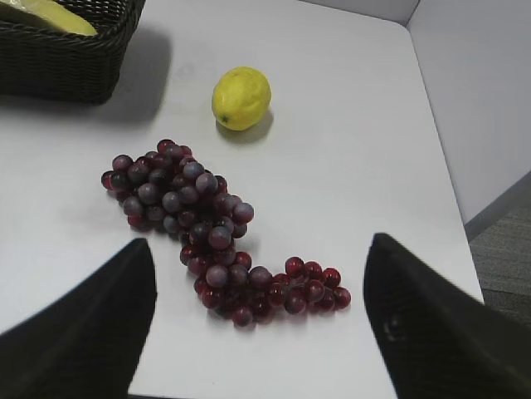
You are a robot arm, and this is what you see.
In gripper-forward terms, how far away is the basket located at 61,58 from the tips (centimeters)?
about 28.0 cm
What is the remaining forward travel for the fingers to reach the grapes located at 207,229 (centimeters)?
about 17.0 cm
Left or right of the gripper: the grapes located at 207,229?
left
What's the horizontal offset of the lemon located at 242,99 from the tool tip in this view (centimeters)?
left by 1.5 cm
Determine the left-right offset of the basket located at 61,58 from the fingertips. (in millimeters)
left by 172 mm
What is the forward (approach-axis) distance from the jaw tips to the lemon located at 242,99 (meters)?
about 0.298 m
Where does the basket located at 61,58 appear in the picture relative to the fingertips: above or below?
above
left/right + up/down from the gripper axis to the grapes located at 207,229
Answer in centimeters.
left by 4.0 cm; down by 8.6 cm
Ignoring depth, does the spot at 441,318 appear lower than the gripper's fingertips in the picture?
yes
